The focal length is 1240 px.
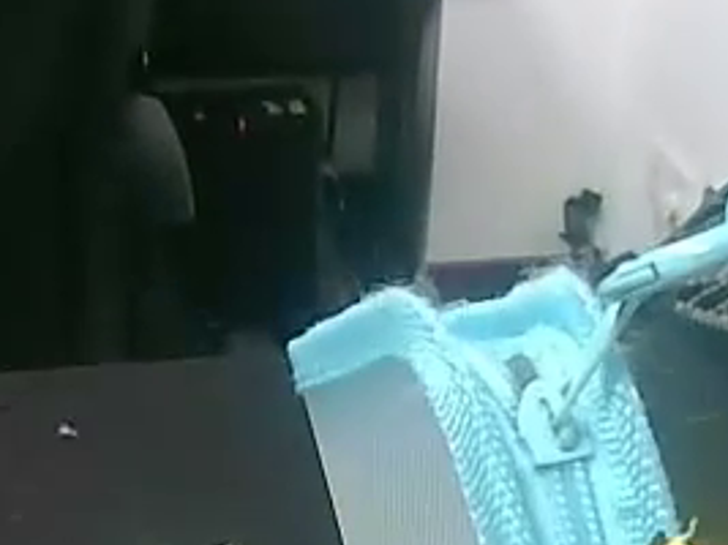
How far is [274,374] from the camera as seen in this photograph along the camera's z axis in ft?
1.94

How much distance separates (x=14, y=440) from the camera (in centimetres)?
54.6

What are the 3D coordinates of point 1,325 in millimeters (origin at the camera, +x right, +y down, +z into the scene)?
(-216, 32, 740)

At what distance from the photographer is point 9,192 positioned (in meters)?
0.71

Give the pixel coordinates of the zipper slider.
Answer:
[554, 423]

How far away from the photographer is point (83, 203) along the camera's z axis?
71.5cm

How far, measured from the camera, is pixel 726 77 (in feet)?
4.46

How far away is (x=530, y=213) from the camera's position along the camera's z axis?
65.80 inches

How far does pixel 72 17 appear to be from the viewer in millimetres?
675

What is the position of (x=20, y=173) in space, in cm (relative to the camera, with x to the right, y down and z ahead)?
(-19.2, -5.5, 70.2)

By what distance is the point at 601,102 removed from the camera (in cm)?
160.2
